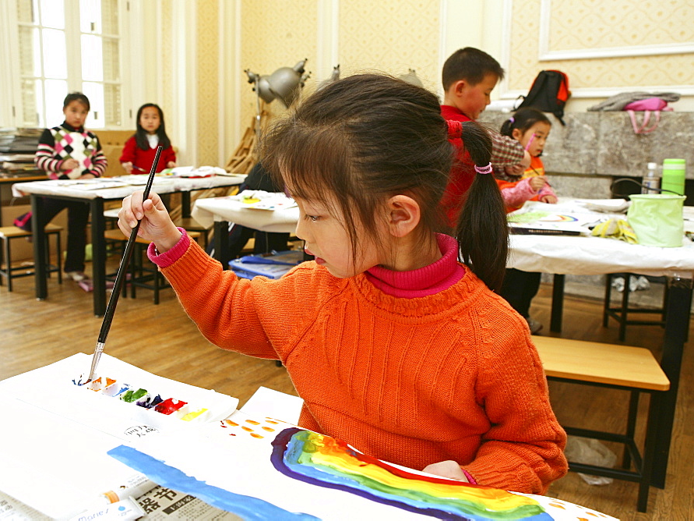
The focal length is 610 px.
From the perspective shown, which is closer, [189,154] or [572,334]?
[572,334]

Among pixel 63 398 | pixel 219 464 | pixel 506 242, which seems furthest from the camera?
pixel 506 242

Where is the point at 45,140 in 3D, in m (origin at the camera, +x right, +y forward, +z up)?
(-2.07, 4.16, 0.82)

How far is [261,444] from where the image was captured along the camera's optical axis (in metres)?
0.65

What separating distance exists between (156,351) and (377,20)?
3804 millimetres

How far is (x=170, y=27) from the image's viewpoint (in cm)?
579

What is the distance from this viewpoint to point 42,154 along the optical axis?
4.13m

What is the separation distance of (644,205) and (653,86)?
285 centimetres

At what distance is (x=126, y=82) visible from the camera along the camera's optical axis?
5746 millimetres

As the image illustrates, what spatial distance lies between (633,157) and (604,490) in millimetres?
2827

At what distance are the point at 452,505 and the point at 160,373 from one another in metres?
2.29

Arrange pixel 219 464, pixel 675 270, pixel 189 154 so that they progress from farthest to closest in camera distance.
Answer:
pixel 189 154, pixel 675 270, pixel 219 464

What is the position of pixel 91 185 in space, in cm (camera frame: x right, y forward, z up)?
(-152, 360, 45)

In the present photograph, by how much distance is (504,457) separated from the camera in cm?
78

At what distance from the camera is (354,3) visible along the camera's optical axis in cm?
559

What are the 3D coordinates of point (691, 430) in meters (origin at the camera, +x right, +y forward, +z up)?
(1.30, 2.32, -0.64)

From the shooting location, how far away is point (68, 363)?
2.98ft

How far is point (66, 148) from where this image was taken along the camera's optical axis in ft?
13.8

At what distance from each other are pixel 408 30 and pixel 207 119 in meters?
2.18

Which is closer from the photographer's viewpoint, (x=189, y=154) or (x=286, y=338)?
(x=286, y=338)

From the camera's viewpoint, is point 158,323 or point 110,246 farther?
point 110,246

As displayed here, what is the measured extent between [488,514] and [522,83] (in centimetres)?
462

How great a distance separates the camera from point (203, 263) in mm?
878
